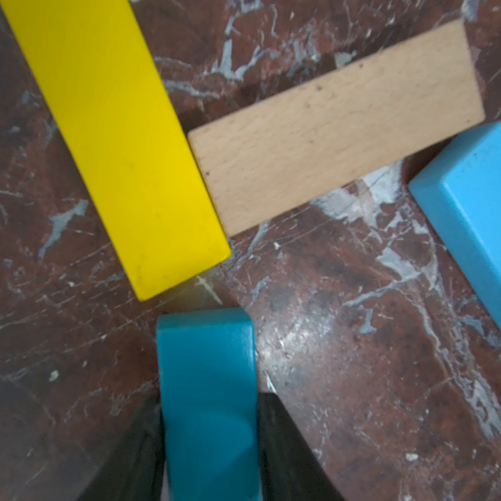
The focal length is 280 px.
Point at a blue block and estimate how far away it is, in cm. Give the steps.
Location: (205, 341)
Edges: (162, 409), (256, 403)
Span in pixels = sqrt((256 - 162)^2 + (409 - 403)^2) = 94 px
Physical span: about 2.8 cm
Distance from the camera = focal length * physical span / span in pixels = 280 * 2.8 / 94 = 8.3 cm
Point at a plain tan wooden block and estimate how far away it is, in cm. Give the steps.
Location: (297, 145)
Edges: (206, 185), (474, 72)
Span in pixels = sqrt((474 - 206)^2 + (185 - 72)^2) = 291 px
Physical span: about 9.0 cm
Distance from the camera = focal length * physical span / span in pixels = 280 * 9.0 / 291 = 8.7 cm
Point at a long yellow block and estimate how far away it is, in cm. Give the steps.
Location: (88, 56)
Edges: (70, 151), (170, 104)
Span in pixels = sqrt((170 - 70)^2 + (151 - 104)^2) = 110 px
Physical span: about 2.9 cm
Distance from the camera = focal length * physical span / span in pixels = 280 * 2.9 / 110 = 7.4 cm
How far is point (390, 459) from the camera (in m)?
0.112
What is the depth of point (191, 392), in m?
0.083
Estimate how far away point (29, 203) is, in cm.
8.8
